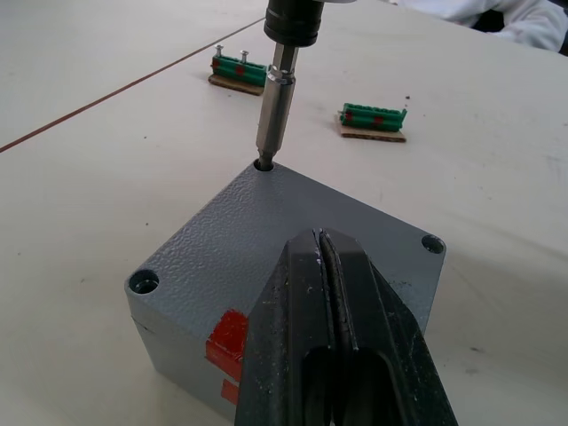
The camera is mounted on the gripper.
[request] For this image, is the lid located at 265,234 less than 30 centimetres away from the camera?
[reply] Yes.
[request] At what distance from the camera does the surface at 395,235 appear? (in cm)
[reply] Approx. 11.9 centimetres.
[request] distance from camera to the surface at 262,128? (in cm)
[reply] Approx. 12.3 centimetres.
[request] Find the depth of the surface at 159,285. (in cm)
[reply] Approx. 9.5 centimetres.
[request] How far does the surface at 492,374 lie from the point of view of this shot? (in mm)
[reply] Approx. 150 millimetres.
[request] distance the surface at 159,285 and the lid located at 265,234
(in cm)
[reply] Approx. 3.5 centimetres.
